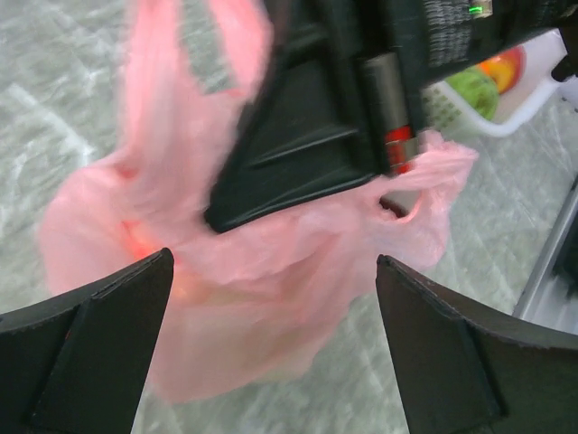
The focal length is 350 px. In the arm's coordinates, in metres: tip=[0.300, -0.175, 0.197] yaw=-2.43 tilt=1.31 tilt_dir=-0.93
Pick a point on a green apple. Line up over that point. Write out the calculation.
Green apple: at (476, 86)
Going straight down, the gripper lands at: (226, 321)
Gap right in the image ≈ 0.227 m
Gap up in the image ≈ 0.232 m
Image right, in the arm's axes = (cos(yaw), sin(yaw)) = (cos(-2.43), sin(-2.43)) = (-0.757, -0.653)
Image up, in the arm's axes = (-sin(yaw), cos(yaw)) = (0.653, -0.757)
Move = gap right · image right + gap up · image up = 0.227 · (-0.757, -0.653) + 0.232 · (0.653, -0.757) = (-0.020, -0.324) m
Target = tip + move = (0.300, -0.175) + (-0.020, -0.324) = (0.280, -0.499) m
Distance to move = √((-0.020)² + (-0.324)²) = 0.325 m
Lined up before moving (within 0.02 m)? 0.325 ≥ 0.02, so no
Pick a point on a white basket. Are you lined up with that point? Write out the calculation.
White basket: at (452, 117)
Going straight down, the gripper lands at: (226, 321)
Gap right in the image ≈ 0.210 m
Gap up in the image ≈ 0.206 m
Image right, in the arm's axes = (cos(yaw), sin(yaw)) = (cos(-2.43), sin(-2.43)) = (-0.757, -0.653)
Image up, in the arm's axes = (-sin(yaw), cos(yaw)) = (0.653, -0.757)
Move = gap right · image right + gap up · image up = 0.210 · (-0.757, -0.653) + 0.206 · (0.653, -0.757) = (-0.024, -0.293) m
Target = tip + move = (0.300, -0.175) + (-0.024, -0.293) = (0.276, -0.468) m
Distance to move = √((-0.024)² + (-0.293)²) = 0.294 m
Lined up (within 0.02 m)? 0.294 ≥ 0.02, so no
